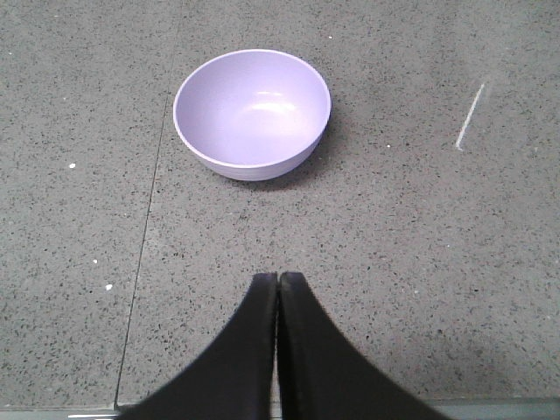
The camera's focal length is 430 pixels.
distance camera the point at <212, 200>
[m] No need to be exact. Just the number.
0.38
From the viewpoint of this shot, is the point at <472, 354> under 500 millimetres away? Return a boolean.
true
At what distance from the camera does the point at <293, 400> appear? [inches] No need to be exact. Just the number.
3
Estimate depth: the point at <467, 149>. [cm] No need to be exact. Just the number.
40
